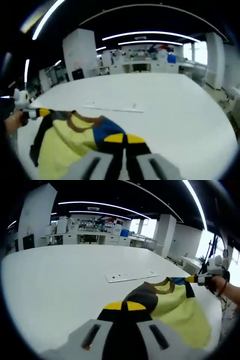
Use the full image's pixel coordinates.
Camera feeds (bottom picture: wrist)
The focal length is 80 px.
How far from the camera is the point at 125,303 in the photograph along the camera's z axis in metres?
0.111

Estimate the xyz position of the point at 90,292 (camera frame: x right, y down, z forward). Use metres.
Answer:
(-0.102, 0.073, 0.226)

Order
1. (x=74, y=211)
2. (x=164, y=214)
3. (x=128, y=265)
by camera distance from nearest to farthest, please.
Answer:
(x=128, y=265)
(x=164, y=214)
(x=74, y=211)

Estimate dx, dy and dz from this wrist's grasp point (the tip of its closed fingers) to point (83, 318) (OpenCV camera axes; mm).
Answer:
(-92, 66, 22)

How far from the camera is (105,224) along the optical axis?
506.4 centimetres

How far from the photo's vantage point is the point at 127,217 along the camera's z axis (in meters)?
5.663

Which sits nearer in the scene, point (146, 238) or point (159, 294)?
point (159, 294)

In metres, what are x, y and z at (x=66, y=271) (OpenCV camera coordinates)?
(-0.248, 0.010, 0.287)

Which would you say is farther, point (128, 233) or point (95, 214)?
point (95, 214)

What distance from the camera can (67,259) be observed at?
37.7cm

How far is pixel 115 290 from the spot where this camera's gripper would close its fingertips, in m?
0.142

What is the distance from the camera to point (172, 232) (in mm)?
3462

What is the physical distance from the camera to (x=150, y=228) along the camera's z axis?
4895 mm

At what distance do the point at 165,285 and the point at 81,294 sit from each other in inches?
11.00

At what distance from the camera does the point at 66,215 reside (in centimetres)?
329.7

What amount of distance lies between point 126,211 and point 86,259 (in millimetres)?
6238

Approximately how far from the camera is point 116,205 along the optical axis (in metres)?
3.567

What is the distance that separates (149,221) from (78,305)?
6350 millimetres

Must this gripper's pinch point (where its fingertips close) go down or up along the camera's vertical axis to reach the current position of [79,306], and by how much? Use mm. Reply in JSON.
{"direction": "down", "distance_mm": 48}

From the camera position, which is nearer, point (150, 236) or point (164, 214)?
point (164, 214)

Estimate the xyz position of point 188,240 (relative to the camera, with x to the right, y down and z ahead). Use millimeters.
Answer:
(3735, -1616, 3205)

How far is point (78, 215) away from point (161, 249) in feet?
19.533

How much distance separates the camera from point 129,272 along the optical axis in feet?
1.281

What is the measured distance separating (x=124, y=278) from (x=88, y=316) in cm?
21.8

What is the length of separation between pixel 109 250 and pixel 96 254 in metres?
0.160

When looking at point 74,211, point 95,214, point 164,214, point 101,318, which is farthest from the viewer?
point 95,214

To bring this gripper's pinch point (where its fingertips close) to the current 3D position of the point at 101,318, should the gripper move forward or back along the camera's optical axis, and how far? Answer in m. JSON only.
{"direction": "back", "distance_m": 0.052}
